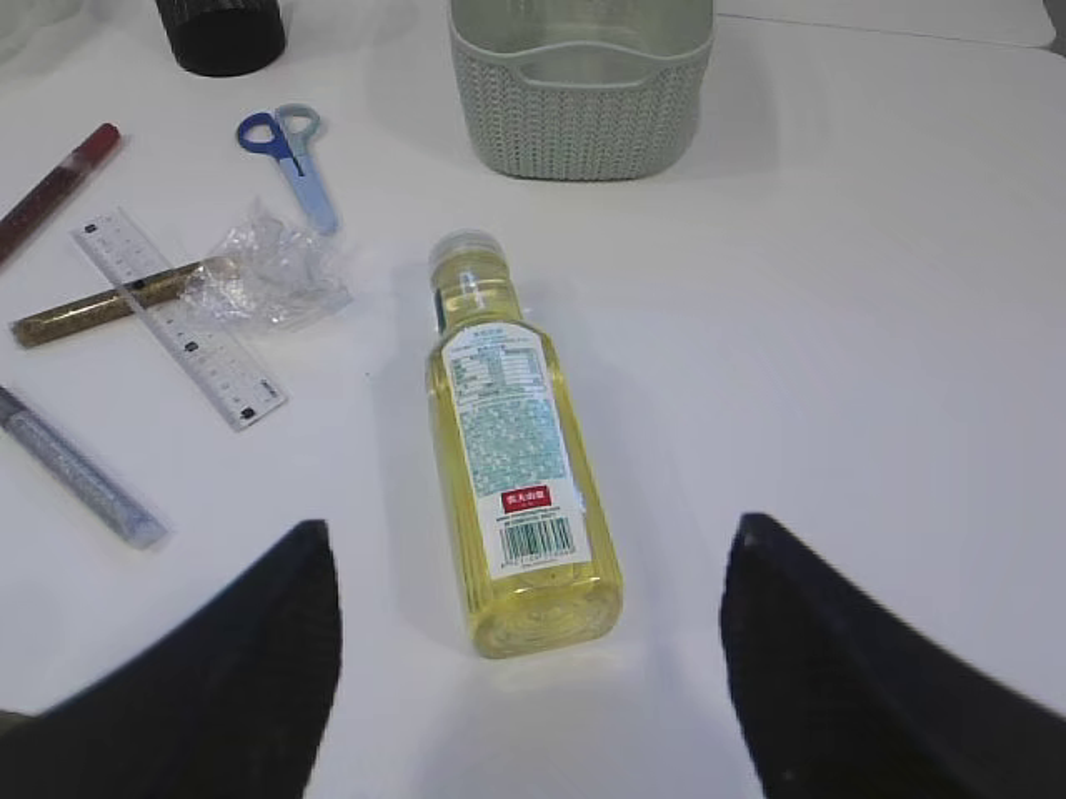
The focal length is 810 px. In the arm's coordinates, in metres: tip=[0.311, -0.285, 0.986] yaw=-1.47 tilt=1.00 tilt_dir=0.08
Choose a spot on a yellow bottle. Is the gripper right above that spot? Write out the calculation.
Yellow bottle: at (508, 451)
Where the gripper would land: (495, 757)
Offset right in the picture ≈ 0.003 m
Offset up in the picture ≈ 0.098 m
Picture right, in the arm's axes = (cos(yaw), sin(yaw)) = (cos(-1.47), sin(-1.47)) = (0.101, -0.995)
Picture up, in the arm's axes = (-sin(yaw), cos(yaw)) = (0.995, 0.101)
Move = offset right × picture right + offset up × picture up = 0.003 × (0.101, -0.995) + 0.098 × (0.995, 0.101) = (0.098, 0.007) m
Target = tip + move = (0.311, -0.285) + (0.098, 0.007) = (0.409, -0.278) m
Distance to move = √(0.098² + 0.007²) = 0.098 m
Lined up (within 0.02 m)? 0.098 ≥ 0.02, so no
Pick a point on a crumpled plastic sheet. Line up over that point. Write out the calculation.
Crumpled plastic sheet: at (268, 268)
Where the gripper would land: (495, 757)
Offset right in the picture ≈ -0.126 m
Offset up in the picture ≈ 0.247 m
Picture right, in the arm's axes = (cos(yaw), sin(yaw)) = (cos(-1.47), sin(-1.47)) = (0.101, -0.995)
Picture up, in the arm's axes = (-sin(yaw), cos(yaw)) = (0.995, 0.101)
Move = offset right × picture right + offset up × picture up = -0.126 × (0.101, -0.995) + 0.247 × (0.995, 0.101) = (0.233, 0.150) m
Target = tip + move = (0.311, -0.285) + (0.233, 0.150) = (0.544, -0.135) m
Distance to move = √(0.233² + 0.150²) = 0.277 m
Lined up already (within 0.02 m)? 0.277 ≥ 0.02, so no
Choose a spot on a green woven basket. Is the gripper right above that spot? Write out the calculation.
Green woven basket: at (583, 85)
Where the gripper would land: (495, 757)
Offset right in the picture ≈ 0.043 m
Offset up in the picture ≈ 0.323 m
Picture right, in the arm's axes = (cos(yaw), sin(yaw)) = (cos(-1.47), sin(-1.47)) = (0.101, -0.995)
Picture up, in the arm's axes = (-sin(yaw), cos(yaw)) = (0.995, 0.101)
Move = offset right × picture right + offset up × picture up = 0.043 × (0.101, -0.995) + 0.323 × (0.995, 0.101) = (0.326, -0.010) m
Target = tip + move = (0.311, -0.285) + (0.326, -0.010) = (0.637, -0.295) m
Distance to move = √(0.326² + (-0.010)²) = 0.326 m
Lined up (within 0.02 m)? 0.326 ≥ 0.02, so no
